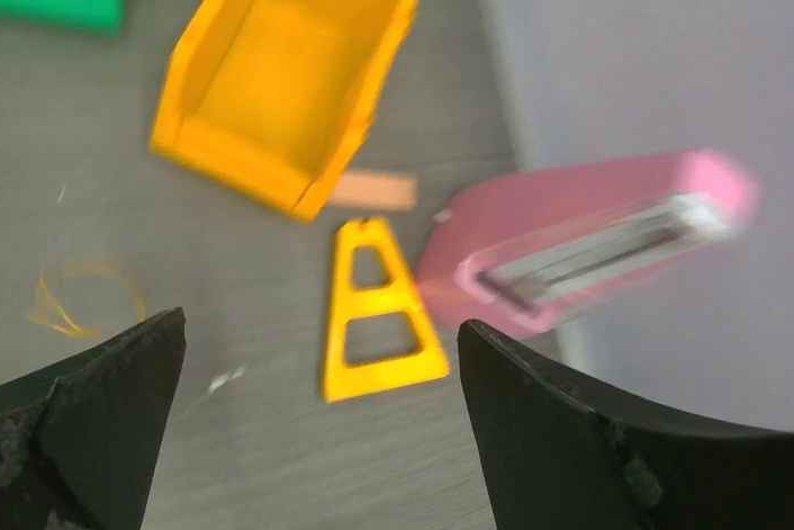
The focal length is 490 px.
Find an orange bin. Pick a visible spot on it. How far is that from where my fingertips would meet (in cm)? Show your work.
Where the fingertips would meet: at (318, 326), depth: about 14.9 cm
Orange bin: at (281, 62), depth: about 38.1 cm
Ahead = object depth - fingertip depth = 38.1 - 14.9 = 23.2 cm
Right of the fingertips: about -3.4 cm
Down from the fingertips: about -18.1 cm
Total distance = sqrt(ahead^2 + right^2 + down^2) = sqrt(23.2^2 + (-3.4)^2 + (-18.1)^2) = 29.6 cm
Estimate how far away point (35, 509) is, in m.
0.075
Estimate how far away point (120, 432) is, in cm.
10.6
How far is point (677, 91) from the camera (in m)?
0.352
